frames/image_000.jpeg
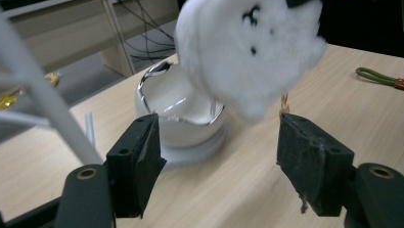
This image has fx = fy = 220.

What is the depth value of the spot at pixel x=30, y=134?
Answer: 17.1 inches
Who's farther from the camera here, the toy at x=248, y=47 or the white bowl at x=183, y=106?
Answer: the white bowl
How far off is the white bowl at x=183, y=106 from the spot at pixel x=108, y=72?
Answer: 78.0 inches
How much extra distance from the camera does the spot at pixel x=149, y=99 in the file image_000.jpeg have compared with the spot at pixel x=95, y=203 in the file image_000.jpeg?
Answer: 8.9 inches
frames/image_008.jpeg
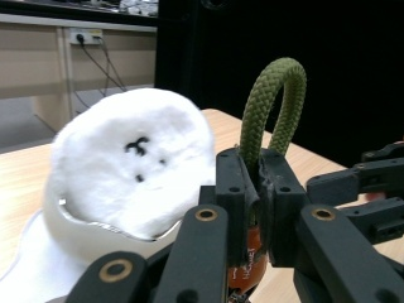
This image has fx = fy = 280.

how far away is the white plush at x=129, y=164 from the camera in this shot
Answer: 9.8 inches
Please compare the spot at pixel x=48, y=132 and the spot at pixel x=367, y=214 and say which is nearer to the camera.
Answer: the spot at pixel x=367, y=214
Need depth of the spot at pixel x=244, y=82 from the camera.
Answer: 51.6 inches
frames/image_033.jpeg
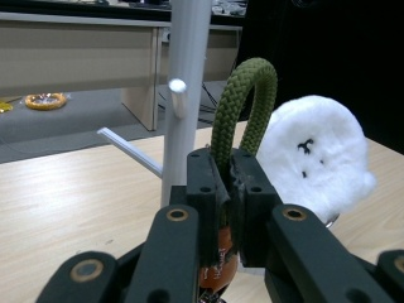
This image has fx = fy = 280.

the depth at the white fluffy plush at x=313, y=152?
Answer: 11.3 inches
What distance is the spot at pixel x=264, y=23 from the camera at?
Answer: 54.7 inches
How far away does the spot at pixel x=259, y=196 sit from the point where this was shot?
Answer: 3.1 inches
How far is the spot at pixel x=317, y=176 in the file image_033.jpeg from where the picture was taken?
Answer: 11.3 inches
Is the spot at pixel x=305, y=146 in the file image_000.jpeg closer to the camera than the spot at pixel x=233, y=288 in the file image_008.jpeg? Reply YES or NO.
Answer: YES
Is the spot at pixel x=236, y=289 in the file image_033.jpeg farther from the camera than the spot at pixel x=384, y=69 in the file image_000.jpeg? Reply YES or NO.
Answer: NO
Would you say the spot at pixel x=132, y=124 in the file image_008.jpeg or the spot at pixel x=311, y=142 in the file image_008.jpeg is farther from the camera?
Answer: the spot at pixel x=311, y=142 in the file image_008.jpeg
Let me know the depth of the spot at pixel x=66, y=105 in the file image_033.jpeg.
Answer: 83.3 inches
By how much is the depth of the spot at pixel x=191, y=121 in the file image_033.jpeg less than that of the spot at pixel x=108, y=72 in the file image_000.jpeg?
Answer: 74.2 inches
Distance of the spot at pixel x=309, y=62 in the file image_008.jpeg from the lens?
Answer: 41.9 inches
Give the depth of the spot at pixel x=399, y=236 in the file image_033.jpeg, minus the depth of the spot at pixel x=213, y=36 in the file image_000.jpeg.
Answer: 8.4 inches
